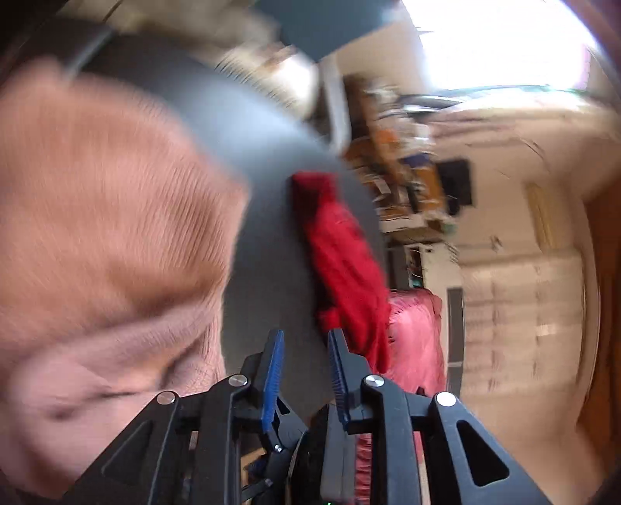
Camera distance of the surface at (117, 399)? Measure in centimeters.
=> 12.3 centimeters
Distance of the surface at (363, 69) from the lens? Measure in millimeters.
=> 923 millimeters
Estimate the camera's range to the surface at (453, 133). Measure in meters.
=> 1.164 meters
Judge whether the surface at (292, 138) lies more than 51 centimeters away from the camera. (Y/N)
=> N
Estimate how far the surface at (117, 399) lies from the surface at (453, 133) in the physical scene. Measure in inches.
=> 72.4 inches
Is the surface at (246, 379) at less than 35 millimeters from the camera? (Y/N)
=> N
